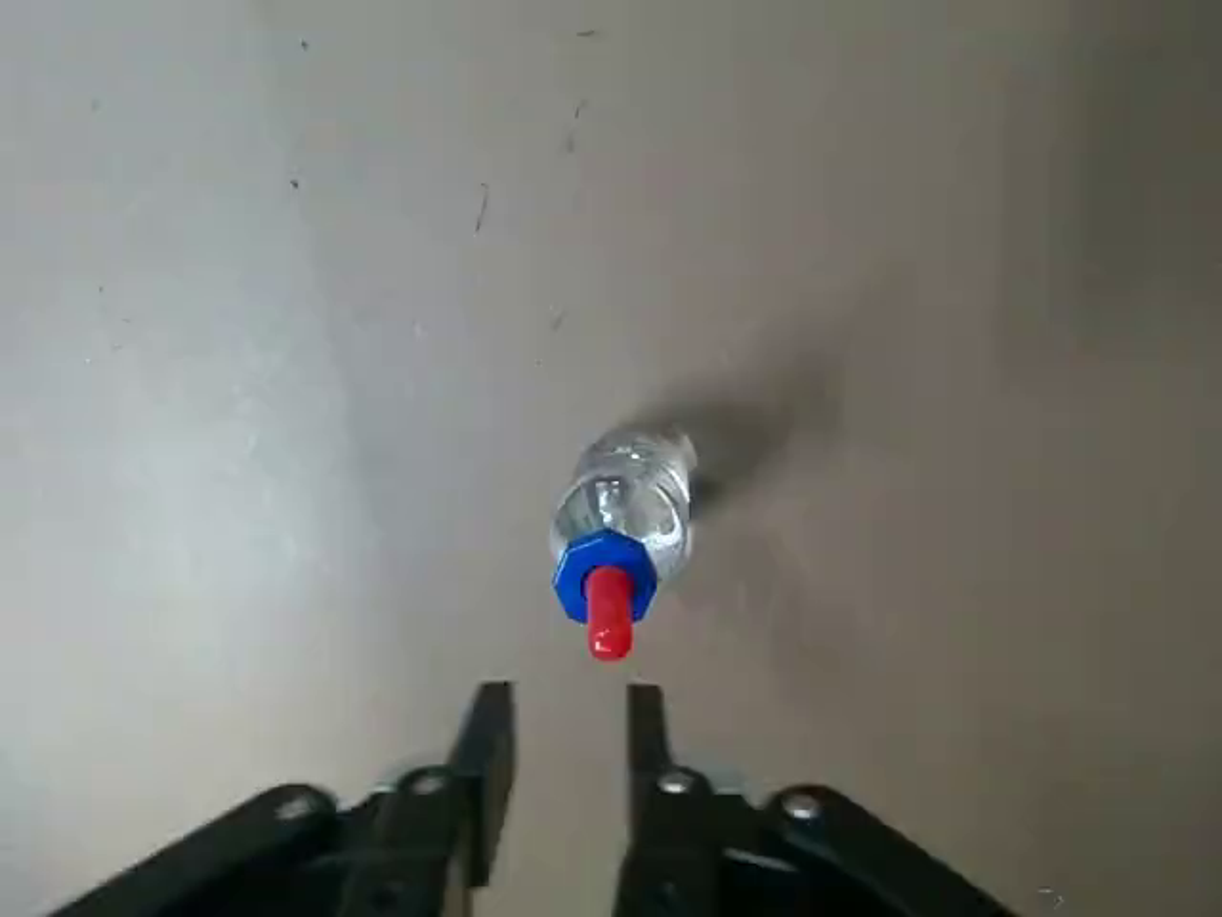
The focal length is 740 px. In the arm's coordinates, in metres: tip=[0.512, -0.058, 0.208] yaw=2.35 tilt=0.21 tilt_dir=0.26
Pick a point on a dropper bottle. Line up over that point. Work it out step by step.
Dropper bottle: at (625, 512)
Spot straight below the gripper: (628, 504)
Offset right in the picture ≈ -0.001 m
Offset up in the picture ≈ -0.004 m
Picture right, in the arm's axes = (cos(yaw), sin(yaw)) = (cos(2.35), sin(2.35)) = (-0.703, 0.711)
Picture up, in the arm's axes = (-sin(yaw), cos(yaw)) = (-0.711, -0.703)
Move = offset right × picture right + offset up × picture up = -0.001 × (-0.703, 0.711) + (-0.004) × (-0.711, -0.703) = (0.004, 0.002) m
New position = tip + move = (0.512, -0.058) + (0.004, 0.002) = (0.516, -0.056) m
Distance to move = √(0.004² + 0.002²) = 0.004 m
Already lined up (within 0.02 m)? 0.004 < 0.02, so yes
